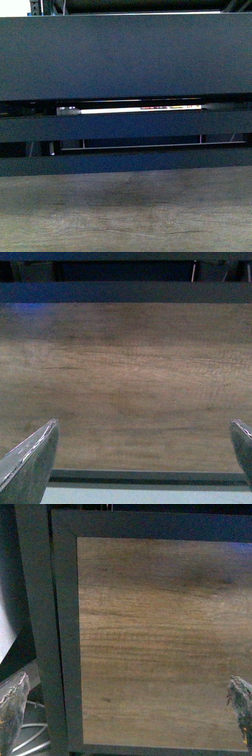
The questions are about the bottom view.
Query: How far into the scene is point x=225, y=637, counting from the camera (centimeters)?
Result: 36.3 cm
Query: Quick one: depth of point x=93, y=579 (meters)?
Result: 0.304 m
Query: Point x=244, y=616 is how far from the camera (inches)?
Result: 13.6 in
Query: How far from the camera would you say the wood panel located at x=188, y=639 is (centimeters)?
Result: 36.2 cm
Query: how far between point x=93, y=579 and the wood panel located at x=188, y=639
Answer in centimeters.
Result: 16.0 cm
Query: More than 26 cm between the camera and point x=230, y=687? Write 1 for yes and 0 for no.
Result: 0
